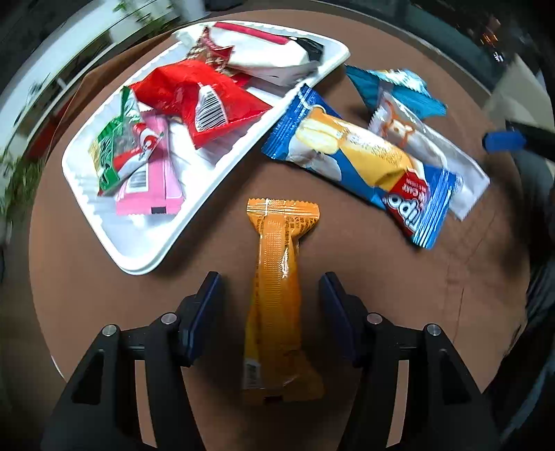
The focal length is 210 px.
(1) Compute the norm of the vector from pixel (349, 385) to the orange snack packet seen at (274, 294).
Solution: 10.2 cm
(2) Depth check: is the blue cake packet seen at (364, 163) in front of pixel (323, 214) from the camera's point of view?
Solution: yes
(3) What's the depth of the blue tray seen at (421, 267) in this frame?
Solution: can't see any blue tray
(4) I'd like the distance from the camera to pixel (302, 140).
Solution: 14.3 cm
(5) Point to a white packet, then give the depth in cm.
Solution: (434, 152), 11.6 cm
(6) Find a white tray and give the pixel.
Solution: (146, 263)
